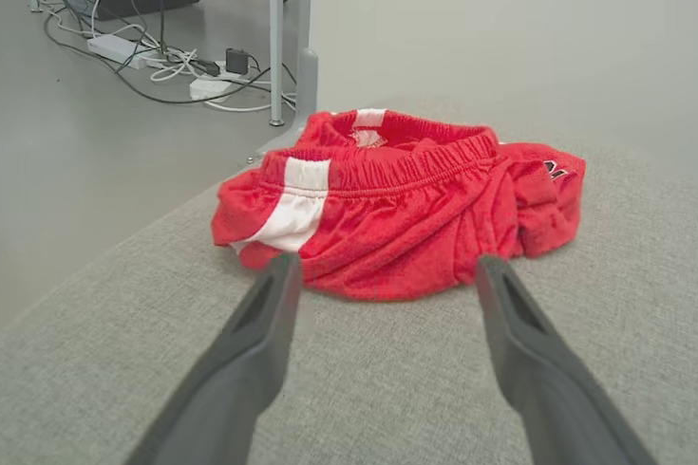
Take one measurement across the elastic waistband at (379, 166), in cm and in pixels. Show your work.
Real size ≈ 12.5 cm
Edges: (261, 178), (497, 155)
Size in the image = √((497 − 261)² + (178 − 155)²) = 237 px
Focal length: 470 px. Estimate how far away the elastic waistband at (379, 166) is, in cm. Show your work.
Depth = focal length × real size / size in the image = 470 × 12.5 / 237 = 24.8 cm
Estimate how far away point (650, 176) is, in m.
0.372
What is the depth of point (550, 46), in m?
0.710
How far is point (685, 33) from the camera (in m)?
0.618
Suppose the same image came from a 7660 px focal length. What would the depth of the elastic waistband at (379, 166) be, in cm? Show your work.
Depth = focal length × real size / size in the image = 7660 × 12.5 / 237 = 404.0 cm
